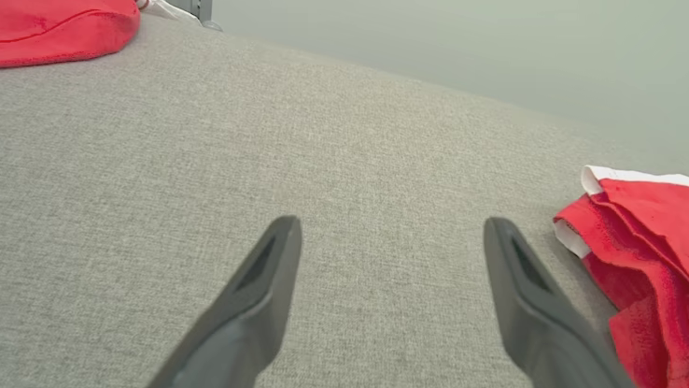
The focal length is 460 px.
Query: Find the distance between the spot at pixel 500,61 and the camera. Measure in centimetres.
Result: 73.3
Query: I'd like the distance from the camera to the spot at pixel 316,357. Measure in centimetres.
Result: 19.3
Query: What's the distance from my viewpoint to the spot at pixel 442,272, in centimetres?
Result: 24.0
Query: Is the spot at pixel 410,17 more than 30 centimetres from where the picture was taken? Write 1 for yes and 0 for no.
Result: 1
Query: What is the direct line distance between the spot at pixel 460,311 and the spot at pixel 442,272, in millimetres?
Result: 24
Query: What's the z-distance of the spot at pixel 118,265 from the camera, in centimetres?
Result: 20.2
